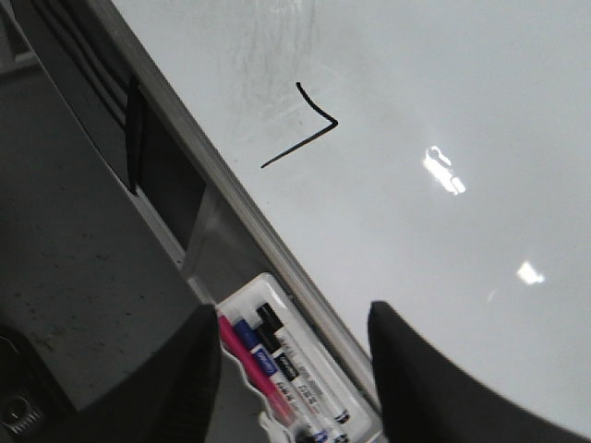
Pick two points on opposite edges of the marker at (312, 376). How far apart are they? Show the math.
Actual span ≈ 14.6 cm
Opposite edges: (261, 305), (345, 422)
Apparent span = √((345 - 261)² + (422 - 305)²) = 144 px
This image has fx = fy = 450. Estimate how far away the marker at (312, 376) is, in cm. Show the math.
Distance from the camera = focal length · actual span / apparent span = 450 · 14.6 / 144 = 45.6 cm
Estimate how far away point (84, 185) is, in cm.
119.8
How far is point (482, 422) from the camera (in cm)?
6.4
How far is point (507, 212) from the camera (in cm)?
28.8
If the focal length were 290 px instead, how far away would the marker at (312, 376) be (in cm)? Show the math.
Distance from the camera = focal length · actual span / apparent span = 290 · 14.6 / 144 = 29.4 cm
